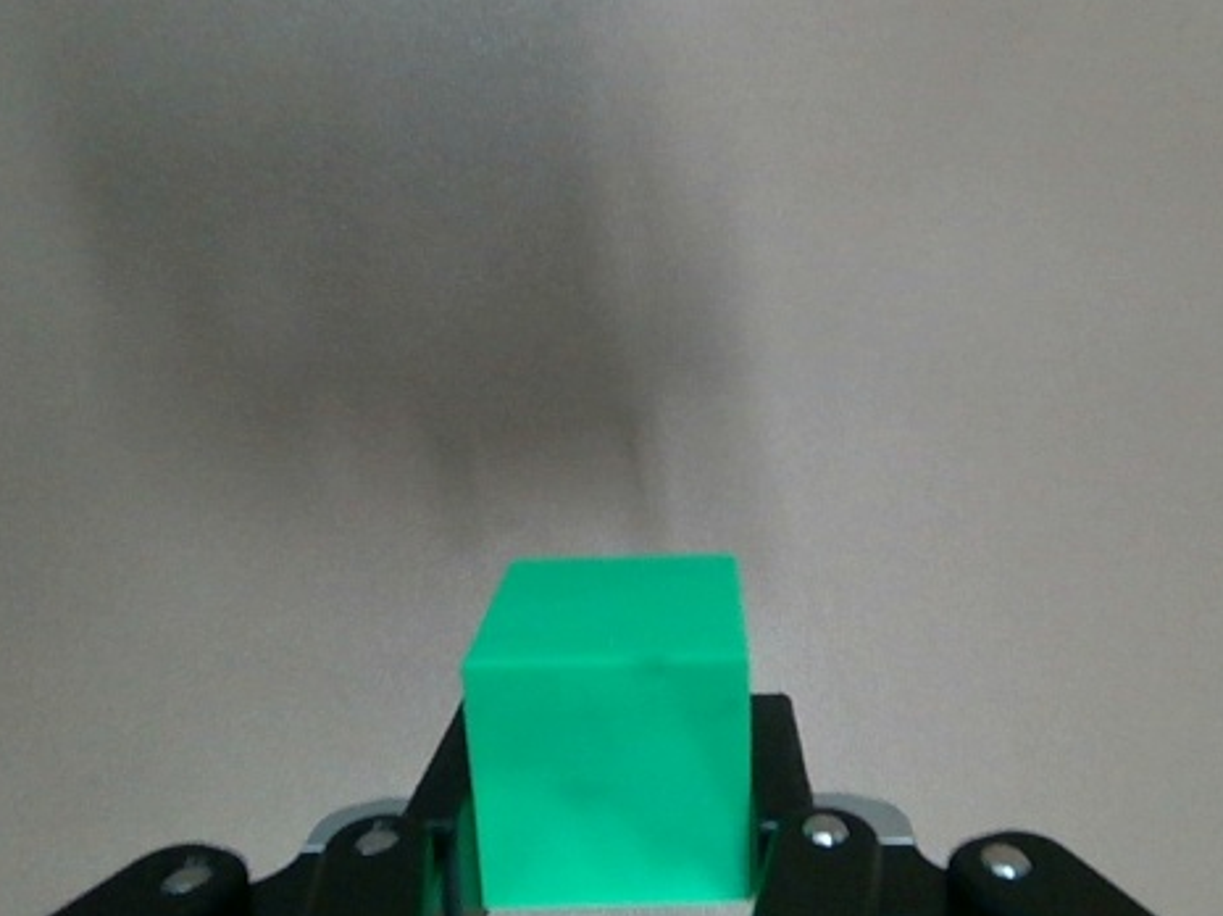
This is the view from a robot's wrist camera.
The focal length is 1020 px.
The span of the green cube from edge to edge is 34 millimetres.
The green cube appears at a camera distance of 121 millimetres.
